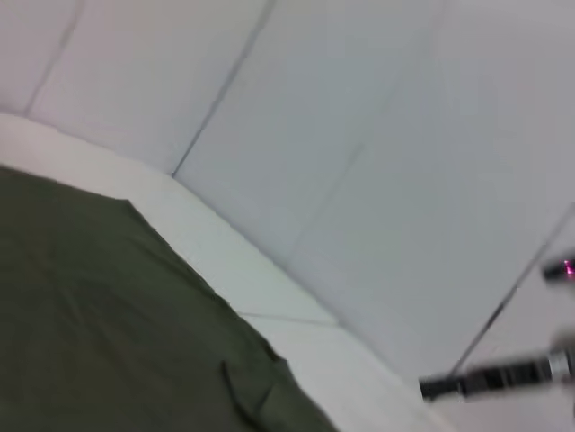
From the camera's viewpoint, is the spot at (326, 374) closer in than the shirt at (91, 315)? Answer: No.
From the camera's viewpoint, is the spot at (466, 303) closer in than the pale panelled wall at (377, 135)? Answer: Yes.
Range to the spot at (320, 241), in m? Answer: 1.097 m.
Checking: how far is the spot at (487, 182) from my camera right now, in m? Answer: 0.945 m.
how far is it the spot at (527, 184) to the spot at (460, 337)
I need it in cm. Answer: 27.6 cm.
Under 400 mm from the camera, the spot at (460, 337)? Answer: No.
